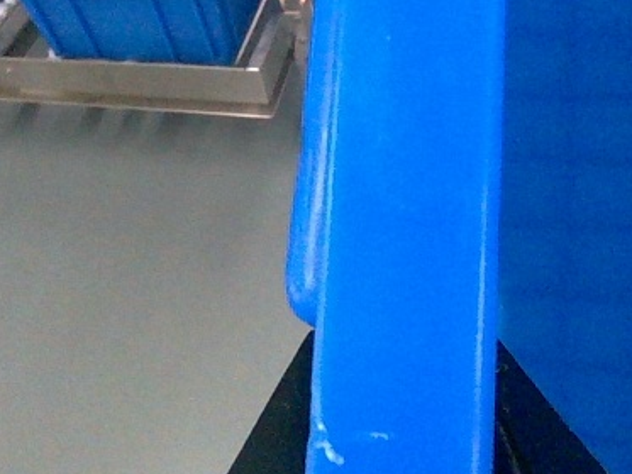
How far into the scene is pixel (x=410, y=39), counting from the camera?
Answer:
Pixel (x=410, y=39) sits about 66 millimeters away.
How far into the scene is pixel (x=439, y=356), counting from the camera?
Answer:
Pixel (x=439, y=356) sits about 64 millimeters away.
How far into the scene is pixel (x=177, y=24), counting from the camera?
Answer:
Pixel (x=177, y=24) sits about 1023 millimeters away.
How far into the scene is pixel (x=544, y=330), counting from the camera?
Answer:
Pixel (x=544, y=330) sits about 213 millimeters away.
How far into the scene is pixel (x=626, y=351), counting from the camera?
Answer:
Pixel (x=626, y=351) sits about 201 millimeters away.
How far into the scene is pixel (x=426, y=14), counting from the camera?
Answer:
Pixel (x=426, y=14) sits about 67 millimeters away.
